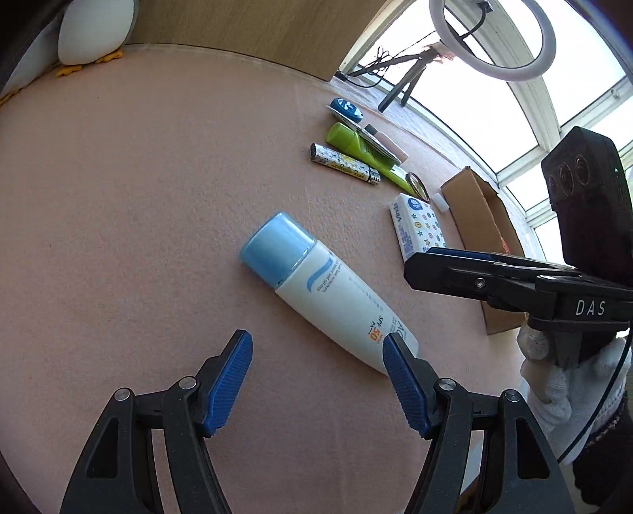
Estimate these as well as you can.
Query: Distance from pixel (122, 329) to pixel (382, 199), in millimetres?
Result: ~258 mm
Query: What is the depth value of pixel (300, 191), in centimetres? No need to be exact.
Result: ~20 cm
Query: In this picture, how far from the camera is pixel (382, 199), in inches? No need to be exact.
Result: ~10 in
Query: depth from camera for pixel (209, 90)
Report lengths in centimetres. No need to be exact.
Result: ~19 cm
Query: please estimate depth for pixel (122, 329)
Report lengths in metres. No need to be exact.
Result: ~0.10 m
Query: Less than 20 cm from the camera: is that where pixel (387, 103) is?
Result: no
